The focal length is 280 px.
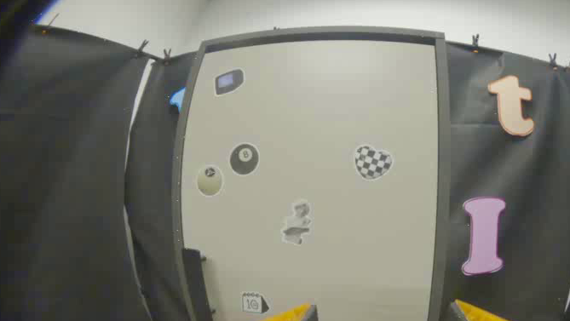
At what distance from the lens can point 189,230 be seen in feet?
1.26

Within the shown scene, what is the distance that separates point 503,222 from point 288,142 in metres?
0.92

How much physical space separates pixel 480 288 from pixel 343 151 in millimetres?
941

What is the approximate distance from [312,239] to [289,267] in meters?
0.05

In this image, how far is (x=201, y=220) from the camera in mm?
378

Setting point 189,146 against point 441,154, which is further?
point 189,146

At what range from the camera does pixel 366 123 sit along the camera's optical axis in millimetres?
324

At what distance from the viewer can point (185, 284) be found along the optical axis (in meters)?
0.37

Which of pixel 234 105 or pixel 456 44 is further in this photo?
pixel 456 44

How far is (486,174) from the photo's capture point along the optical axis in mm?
825

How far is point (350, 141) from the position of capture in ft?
1.07

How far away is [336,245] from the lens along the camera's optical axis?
315 mm

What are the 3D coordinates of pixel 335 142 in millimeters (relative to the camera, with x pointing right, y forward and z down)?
(59, 332, -25)

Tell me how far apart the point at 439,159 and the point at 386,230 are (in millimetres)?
117

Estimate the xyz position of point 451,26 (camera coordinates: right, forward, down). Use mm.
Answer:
(669, 989, -758)

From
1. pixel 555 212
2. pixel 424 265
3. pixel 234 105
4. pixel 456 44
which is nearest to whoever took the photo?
pixel 424 265

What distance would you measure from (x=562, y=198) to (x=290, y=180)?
3.416 ft

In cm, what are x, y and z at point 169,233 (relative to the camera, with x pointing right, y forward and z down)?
(-50.5, 107.6, 31.4)

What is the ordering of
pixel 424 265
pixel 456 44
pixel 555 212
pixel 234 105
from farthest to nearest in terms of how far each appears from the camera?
pixel 456 44, pixel 555 212, pixel 234 105, pixel 424 265

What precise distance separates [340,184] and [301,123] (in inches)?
3.93

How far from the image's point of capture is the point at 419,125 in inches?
11.98

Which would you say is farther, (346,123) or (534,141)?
(534,141)

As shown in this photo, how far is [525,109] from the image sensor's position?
2.618ft
